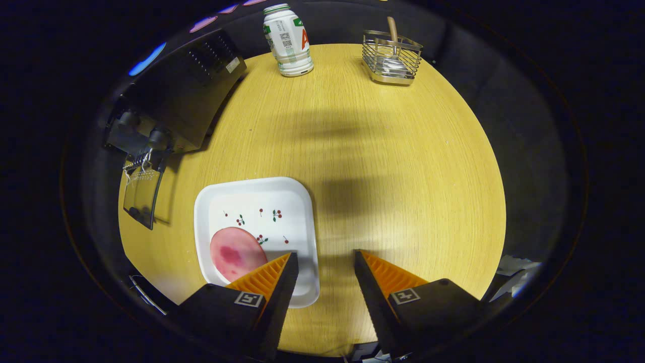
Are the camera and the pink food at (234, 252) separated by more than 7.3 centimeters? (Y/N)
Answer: Y
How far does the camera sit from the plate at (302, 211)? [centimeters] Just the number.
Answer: 17
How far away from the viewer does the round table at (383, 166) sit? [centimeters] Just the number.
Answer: 17
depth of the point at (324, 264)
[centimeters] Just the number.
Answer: 16
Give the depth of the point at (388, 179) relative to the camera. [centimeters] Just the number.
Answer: 17
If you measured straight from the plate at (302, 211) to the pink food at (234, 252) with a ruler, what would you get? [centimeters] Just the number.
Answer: 10
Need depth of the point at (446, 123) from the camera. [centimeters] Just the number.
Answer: 18
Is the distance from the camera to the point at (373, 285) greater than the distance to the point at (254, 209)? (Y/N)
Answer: N
